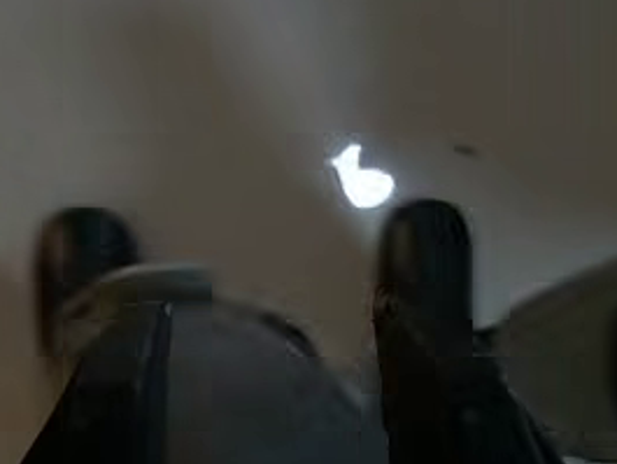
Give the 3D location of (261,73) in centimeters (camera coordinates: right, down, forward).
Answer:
(-3.3, -11.0, 65.8)

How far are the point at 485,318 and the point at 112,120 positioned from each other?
309 millimetres

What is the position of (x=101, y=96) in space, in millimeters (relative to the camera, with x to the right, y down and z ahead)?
(-139, -91, 629)

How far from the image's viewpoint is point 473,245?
712 millimetres

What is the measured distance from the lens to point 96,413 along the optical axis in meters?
0.084

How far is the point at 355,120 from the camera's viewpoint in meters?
0.679

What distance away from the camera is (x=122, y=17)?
62.8cm

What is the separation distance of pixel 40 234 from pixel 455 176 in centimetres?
29.9

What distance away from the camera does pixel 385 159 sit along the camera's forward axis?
0.688 metres

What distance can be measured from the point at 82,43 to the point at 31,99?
50mm

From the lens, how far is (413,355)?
0.319ft

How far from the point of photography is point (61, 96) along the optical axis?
62.2cm

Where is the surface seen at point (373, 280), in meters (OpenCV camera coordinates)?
(0.046, 0.035, 0.694)

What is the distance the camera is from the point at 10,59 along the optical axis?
610 millimetres

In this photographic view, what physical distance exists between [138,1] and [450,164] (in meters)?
0.251

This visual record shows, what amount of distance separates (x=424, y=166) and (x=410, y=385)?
0.608 metres

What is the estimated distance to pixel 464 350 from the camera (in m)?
0.094

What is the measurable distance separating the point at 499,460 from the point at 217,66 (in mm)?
589
